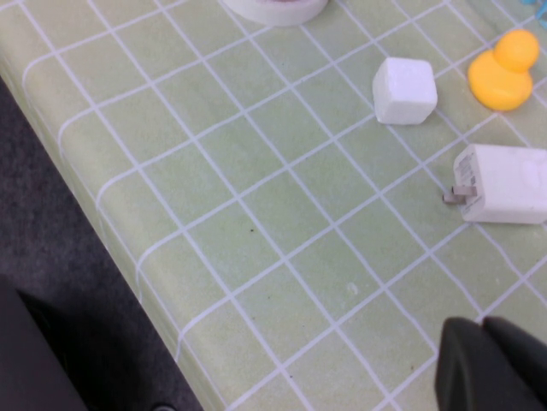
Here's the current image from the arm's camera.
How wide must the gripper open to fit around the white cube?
Roughly 4.2 cm
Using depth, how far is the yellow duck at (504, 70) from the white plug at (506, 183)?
Roughly 9.3 cm
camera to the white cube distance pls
Roughly 33.8 cm
